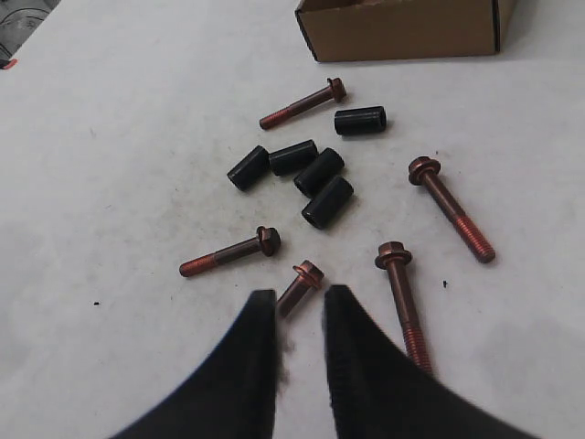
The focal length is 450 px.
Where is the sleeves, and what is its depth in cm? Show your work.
Location: (318, 172)
Edge pixels: (300, 191), (339, 154)
Apparent size = sqrt((339 - 300)^2 + (191 - 154)^2) = 54 px
Physical size ≈ 3.5 cm
Distance = focal length * physical size / apparent size = 450 * 3.5 / 54 = 29.2 cm
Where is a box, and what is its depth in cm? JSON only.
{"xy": [401, 32], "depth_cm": 32.2}
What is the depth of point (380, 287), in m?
0.25
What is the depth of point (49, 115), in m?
0.53
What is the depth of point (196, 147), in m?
0.39
